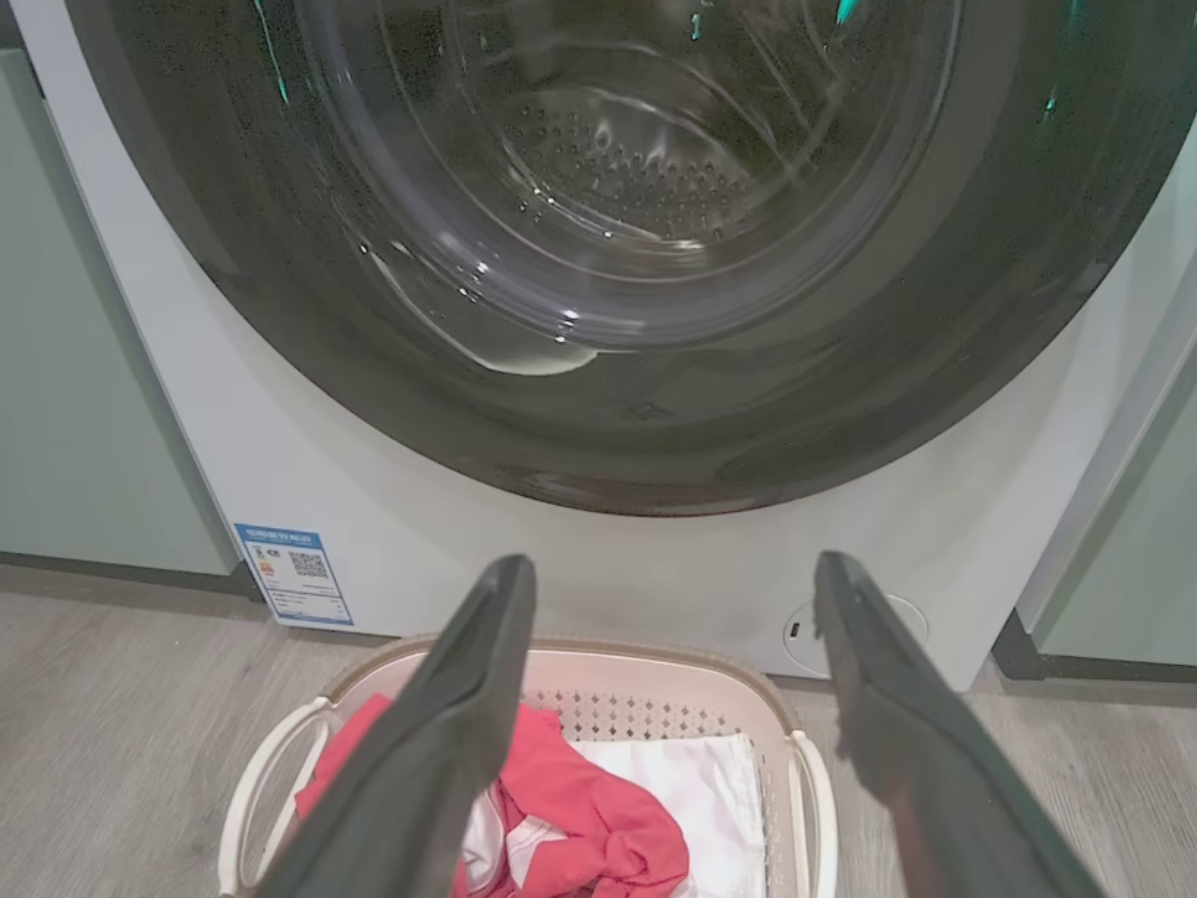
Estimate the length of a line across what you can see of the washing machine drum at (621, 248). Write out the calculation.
True span ≈ 45.6 cm
Edges: (189, 248), (1121, 248)
Apparent span = 1121 - 189 = 932 px
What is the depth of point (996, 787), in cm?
6.7
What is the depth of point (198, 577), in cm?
62.4
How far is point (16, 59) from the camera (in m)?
0.347
